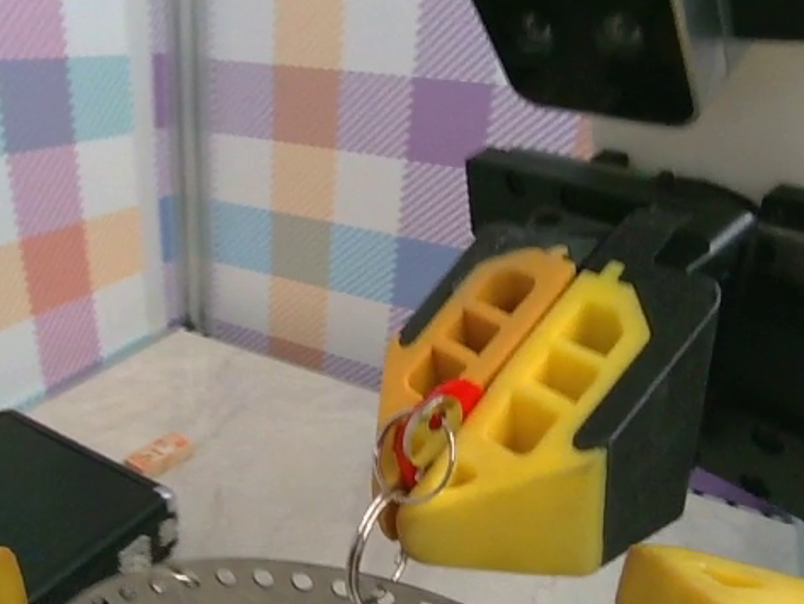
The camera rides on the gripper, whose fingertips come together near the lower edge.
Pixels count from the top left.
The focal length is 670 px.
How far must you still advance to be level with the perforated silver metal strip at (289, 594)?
Close to 3.0 centimeters.
